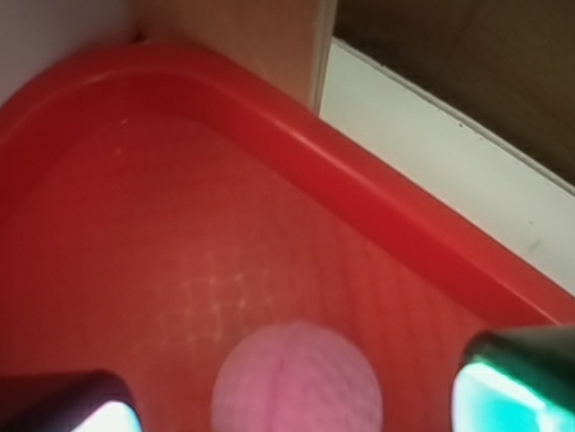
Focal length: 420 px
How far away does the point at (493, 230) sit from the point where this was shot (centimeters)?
13.7 cm
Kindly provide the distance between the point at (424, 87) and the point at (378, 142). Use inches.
1.2 in
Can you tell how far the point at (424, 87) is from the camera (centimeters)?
15.6 cm
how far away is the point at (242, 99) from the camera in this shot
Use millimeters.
129 mm
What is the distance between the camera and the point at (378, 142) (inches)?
5.7 in
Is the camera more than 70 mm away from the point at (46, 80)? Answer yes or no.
yes
